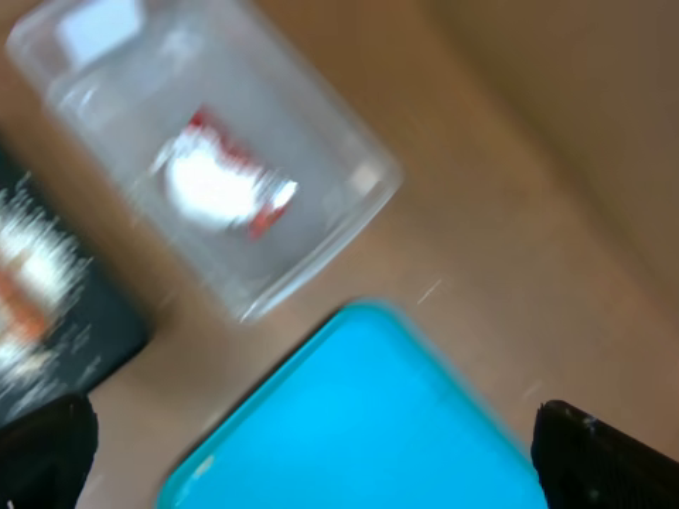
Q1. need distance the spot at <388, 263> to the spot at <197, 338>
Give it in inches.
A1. 8.6

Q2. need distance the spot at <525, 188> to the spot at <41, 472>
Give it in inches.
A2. 23.5

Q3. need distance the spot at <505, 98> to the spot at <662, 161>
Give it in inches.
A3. 7.6

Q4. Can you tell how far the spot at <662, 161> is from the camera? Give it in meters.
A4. 0.498

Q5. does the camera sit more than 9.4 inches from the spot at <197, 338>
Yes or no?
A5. Yes

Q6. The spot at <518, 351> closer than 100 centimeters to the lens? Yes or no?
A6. Yes

